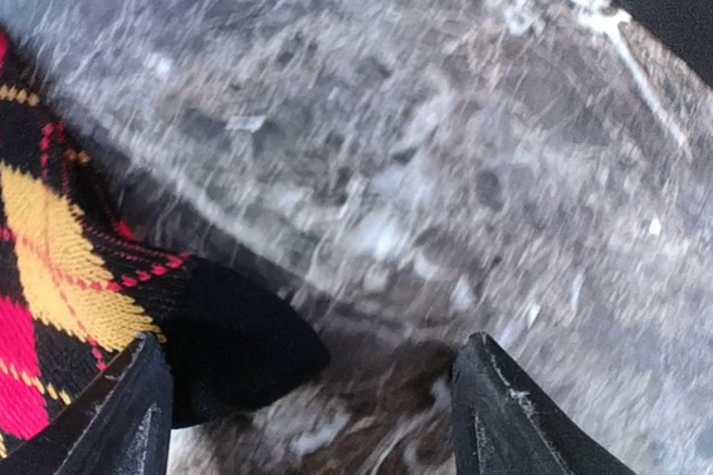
- fingertips to the argyle sock: 6 cm
